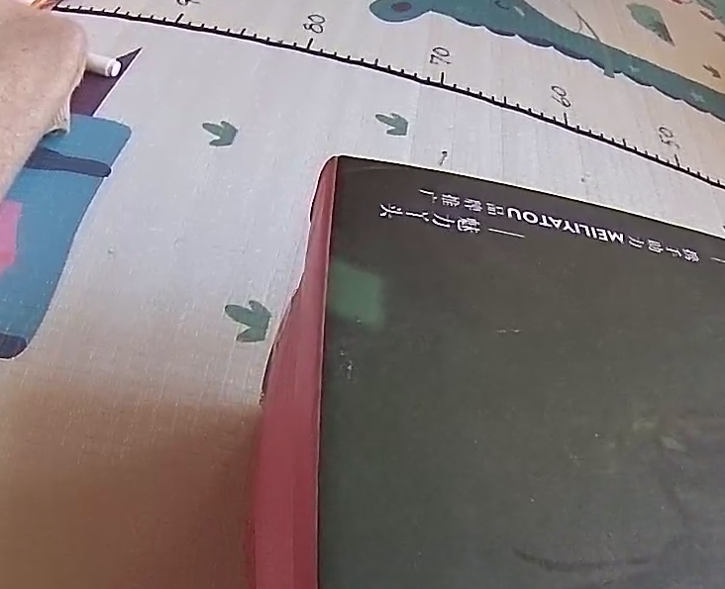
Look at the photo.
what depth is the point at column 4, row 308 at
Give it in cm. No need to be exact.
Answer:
Close to 31 centimeters.
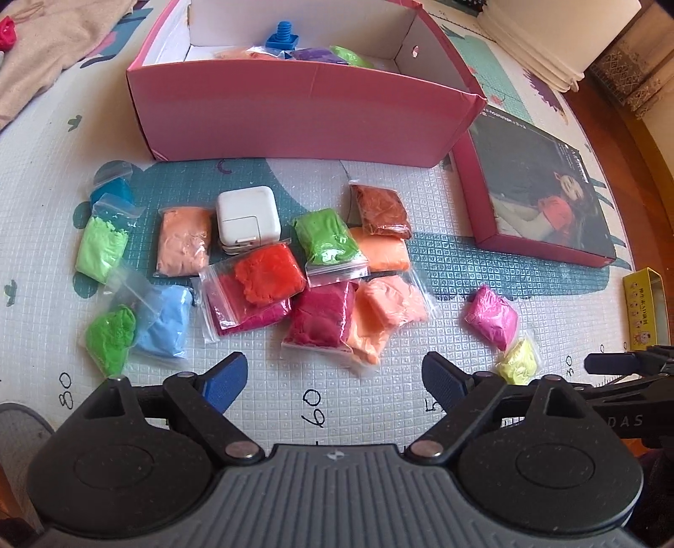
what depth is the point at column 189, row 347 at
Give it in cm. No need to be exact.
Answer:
Close to 21 centimeters.
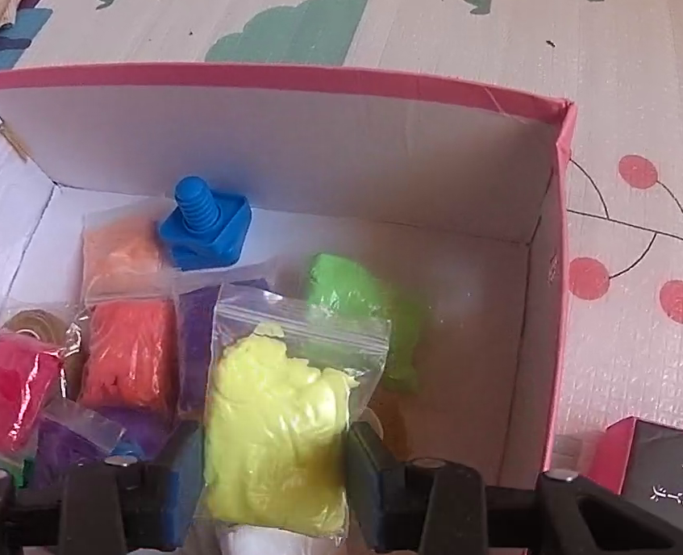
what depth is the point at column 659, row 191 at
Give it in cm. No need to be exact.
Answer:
Close to 30 centimeters.
